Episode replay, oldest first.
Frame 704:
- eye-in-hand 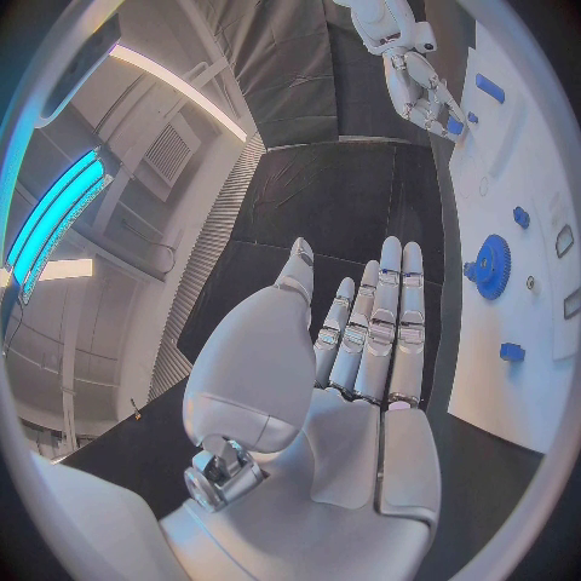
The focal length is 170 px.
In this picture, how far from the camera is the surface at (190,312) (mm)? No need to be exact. About 1030 mm.
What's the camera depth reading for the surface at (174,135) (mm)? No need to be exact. About 1251 mm.
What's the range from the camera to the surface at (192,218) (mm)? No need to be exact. About 1440 mm.
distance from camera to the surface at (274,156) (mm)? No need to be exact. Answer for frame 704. About 1164 mm.
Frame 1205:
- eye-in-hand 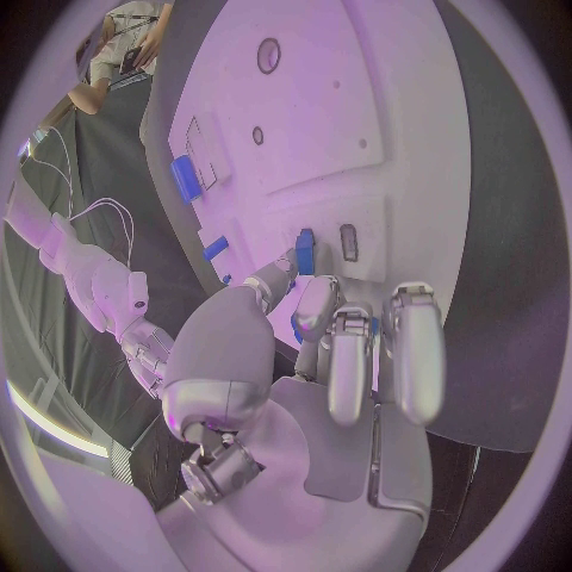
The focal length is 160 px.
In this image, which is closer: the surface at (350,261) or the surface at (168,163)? The surface at (350,261).
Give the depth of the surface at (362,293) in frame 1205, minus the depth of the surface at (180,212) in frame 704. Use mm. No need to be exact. -1378 mm.
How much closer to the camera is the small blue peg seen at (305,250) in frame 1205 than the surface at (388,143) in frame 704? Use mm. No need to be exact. 691 mm.
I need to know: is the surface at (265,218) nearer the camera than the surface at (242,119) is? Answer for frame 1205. No.
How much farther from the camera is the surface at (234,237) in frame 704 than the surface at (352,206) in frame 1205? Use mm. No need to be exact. 972 mm.
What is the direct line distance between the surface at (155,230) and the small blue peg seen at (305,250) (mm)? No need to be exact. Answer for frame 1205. About 1097 mm.
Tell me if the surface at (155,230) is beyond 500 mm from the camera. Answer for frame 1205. Yes.
